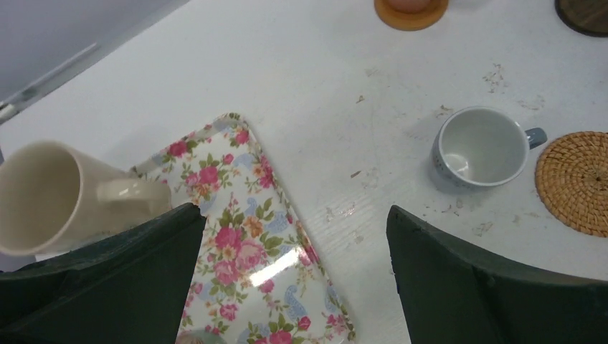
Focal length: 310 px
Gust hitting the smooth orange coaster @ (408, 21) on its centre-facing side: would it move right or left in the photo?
right
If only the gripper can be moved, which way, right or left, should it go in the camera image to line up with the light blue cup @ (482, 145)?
right
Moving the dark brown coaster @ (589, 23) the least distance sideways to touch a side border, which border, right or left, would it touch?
right
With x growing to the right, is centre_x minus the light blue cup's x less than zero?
yes
